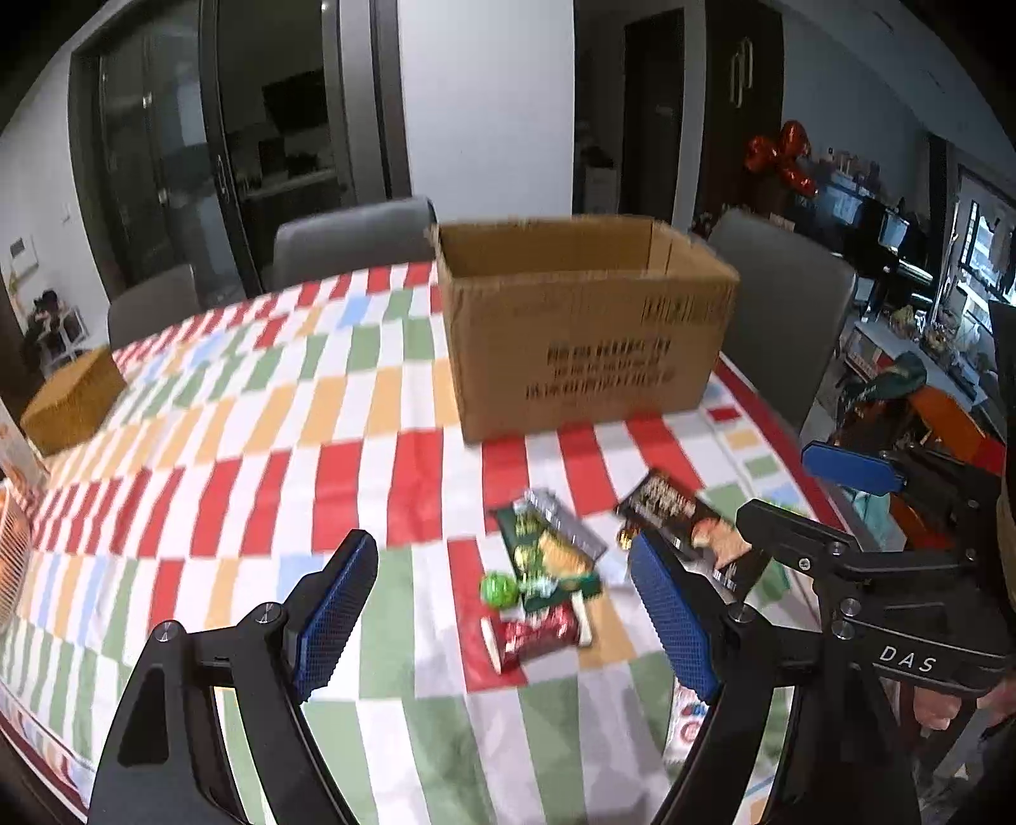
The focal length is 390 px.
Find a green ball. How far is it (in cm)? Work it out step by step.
Pixel: (498, 591)
Opposite edges: (479, 588), (520, 594)
Apparent span = sqrt((520 - 479)^2 + (594 - 588)^2) = 41 px
Actual span: about 2.5 cm
Distance from the camera = focal length * actual span / apparent span = 390 * 2.5 / 41 = 23.8 cm
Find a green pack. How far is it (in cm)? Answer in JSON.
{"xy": [549, 561], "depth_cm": 24.6}
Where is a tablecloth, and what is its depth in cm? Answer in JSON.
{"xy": [254, 444], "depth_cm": 34.3}
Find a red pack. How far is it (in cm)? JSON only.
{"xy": [536, 634], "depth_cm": 20.5}
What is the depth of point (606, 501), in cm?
29.0
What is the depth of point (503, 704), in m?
0.188
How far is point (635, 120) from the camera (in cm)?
237.5
